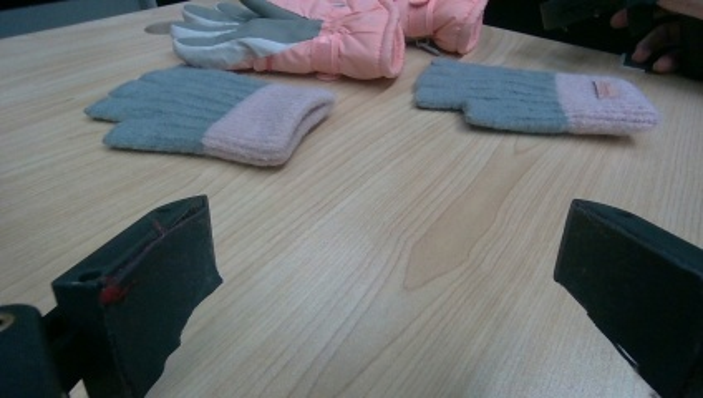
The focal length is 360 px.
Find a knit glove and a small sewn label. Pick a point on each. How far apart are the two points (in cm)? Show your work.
Knit glove: at (329, 37), depth ≈ 27.6 cm
Small sewn label: at (606, 90), depth ≈ 25.4 cm
Difference across the image ≈ 20.3 cm
Depth difference = 27.6 − 25.4 = 2.2 cm
Distance = √(difference across the image² + depth difference²) = √(20.3² + 2.2²) = 20.4 cm
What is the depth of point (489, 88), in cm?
26.9
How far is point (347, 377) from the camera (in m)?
0.122
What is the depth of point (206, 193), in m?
0.190
